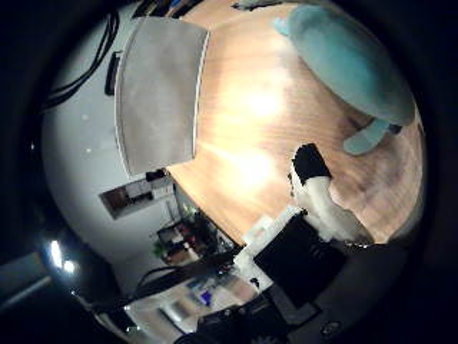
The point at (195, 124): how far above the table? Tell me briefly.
It's 0 in up.
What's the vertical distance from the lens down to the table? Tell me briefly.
The camera is at 5 in.
